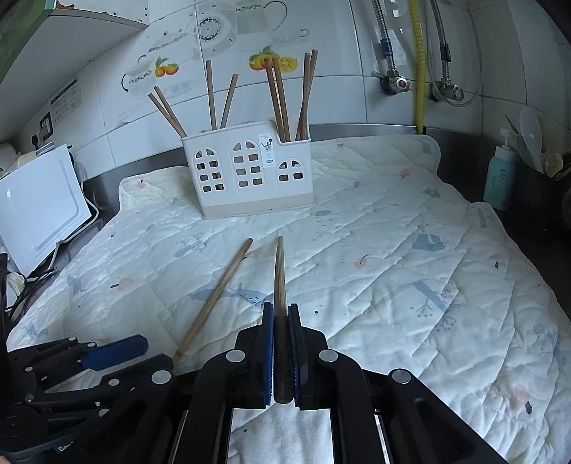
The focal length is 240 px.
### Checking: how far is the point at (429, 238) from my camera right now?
0.26 metres or so.

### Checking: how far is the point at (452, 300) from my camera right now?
0.18 metres or so.

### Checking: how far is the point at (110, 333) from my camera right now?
0.19 metres or so.

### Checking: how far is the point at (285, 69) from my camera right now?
0.42 metres or so.

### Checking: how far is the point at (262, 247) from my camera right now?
0.29 metres or so.

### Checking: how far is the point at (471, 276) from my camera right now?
0.19 metres or so.

